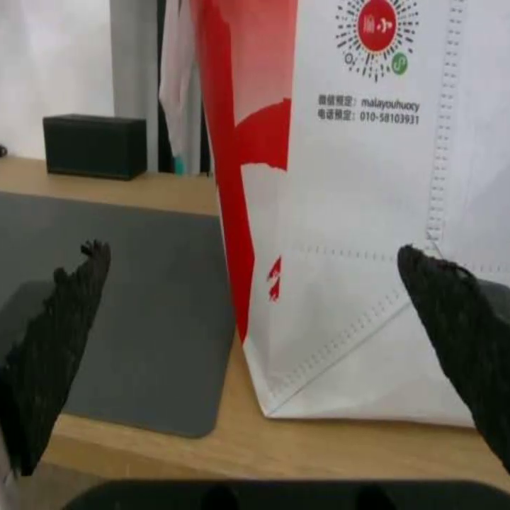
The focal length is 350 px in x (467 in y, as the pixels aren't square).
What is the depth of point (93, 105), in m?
0.877
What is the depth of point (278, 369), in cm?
24.2
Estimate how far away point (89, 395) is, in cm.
26.3
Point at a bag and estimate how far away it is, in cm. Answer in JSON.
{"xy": [378, 126], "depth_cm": 19.8}
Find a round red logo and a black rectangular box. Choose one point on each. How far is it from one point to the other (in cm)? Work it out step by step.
Round red logo: pixel (378, 40), depth ≈ 19.1 cm
Black rectangular box: pixel (93, 146), depth ≈ 77.1 cm
Offset in the image plane ≈ 39.3 cm
Depth offset = 77.1 − 19.1 = 58.0 cm
Total distance = √(offset in the image plane² + depth offset²) = √(39.3² + 58.0²) = 70.1 cm
